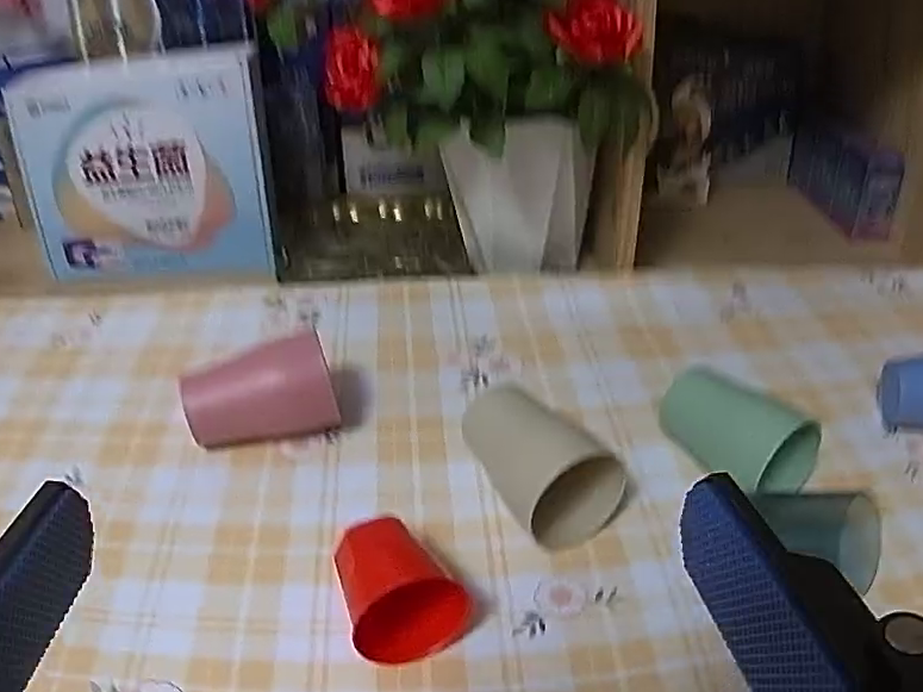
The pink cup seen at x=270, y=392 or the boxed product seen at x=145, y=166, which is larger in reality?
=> boxed product
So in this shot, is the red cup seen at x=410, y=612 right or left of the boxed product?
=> right
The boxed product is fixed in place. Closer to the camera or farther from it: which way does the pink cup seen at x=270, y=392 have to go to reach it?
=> farther
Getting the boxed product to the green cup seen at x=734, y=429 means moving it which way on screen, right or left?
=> right
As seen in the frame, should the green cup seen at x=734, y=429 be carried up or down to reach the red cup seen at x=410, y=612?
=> down
